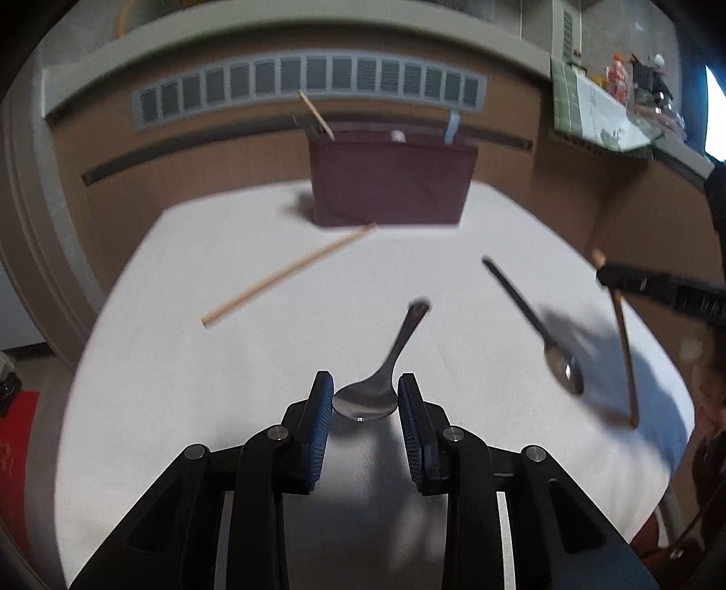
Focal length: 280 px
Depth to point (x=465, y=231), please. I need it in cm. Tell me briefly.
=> Point (x=465, y=231) has a depth from the camera of 31.7 cm.
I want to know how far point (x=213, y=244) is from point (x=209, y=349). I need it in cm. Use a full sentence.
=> A string stretched from point (x=213, y=244) to point (x=209, y=349) would measure 15.3 cm.
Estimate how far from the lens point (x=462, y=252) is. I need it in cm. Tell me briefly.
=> Measured from the camera, point (x=462, y=252) is 28.1 cm away.
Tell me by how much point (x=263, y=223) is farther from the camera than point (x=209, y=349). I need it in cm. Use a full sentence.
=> The distance from the camera to point (x=263, y=223) minus the distance to point (x=209, y=349) comes out to 13.6 cm.
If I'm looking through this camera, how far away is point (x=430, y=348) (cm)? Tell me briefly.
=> Looking through the camera, point (x=430, y=348) is about 18.5 cm away.
